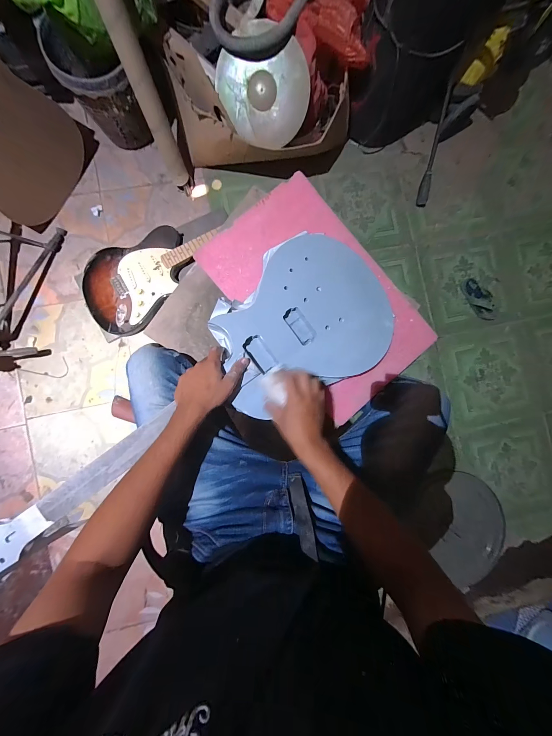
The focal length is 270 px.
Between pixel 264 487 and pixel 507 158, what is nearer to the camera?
pixel 264 487

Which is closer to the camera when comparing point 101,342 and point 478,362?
point 101,342

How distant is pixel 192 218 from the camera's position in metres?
1.06

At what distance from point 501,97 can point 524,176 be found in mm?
349

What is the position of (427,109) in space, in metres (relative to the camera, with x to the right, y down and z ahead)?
(0.602, -1.024, 1.069)

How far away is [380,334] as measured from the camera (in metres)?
0.59

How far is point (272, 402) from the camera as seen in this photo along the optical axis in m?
0.49

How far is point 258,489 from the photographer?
484mm

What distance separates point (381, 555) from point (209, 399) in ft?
1.16

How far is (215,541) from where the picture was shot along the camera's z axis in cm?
41.8

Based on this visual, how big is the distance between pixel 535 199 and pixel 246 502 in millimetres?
1763

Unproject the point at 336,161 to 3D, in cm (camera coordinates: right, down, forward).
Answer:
(24.7, -84.7, 110.8)

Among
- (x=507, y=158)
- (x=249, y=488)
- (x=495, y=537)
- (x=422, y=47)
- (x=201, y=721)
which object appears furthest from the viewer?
(x=507, y=158)

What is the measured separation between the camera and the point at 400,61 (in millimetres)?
804

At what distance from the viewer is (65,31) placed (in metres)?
0.79

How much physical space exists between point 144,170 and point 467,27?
3.692ft

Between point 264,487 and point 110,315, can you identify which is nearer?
point 264,487

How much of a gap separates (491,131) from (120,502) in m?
1.83

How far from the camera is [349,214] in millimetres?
1102

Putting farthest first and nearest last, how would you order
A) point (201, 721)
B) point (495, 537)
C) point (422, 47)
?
point (495, 537), point (422, 47), point (201, 721)

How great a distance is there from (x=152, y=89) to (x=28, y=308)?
32.55 inches

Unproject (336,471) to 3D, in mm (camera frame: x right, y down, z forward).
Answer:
(95, 162, 424)

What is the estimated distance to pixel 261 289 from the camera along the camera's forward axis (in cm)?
56.7
